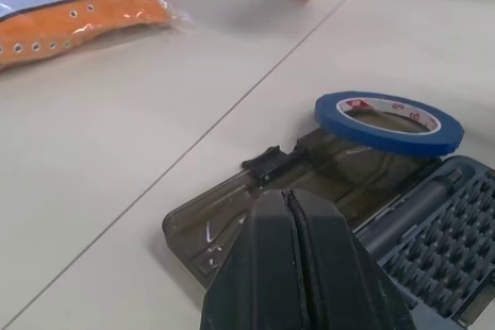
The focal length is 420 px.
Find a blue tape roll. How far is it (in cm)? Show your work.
Location: (444, 134)
Opposite edges: (316, 109), (461, 138)
Span in pixels = sqrt((461 - 316)**2 + (138 - 109)**2) = 148 px
Actual span ~ 10.3 cm
Distance = focal length * actual span / span in pixels = 420 * 10.3 / 148 = 29.2 cm
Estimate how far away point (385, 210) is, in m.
0.248
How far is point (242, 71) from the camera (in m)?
0.415
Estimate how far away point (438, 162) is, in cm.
28.7
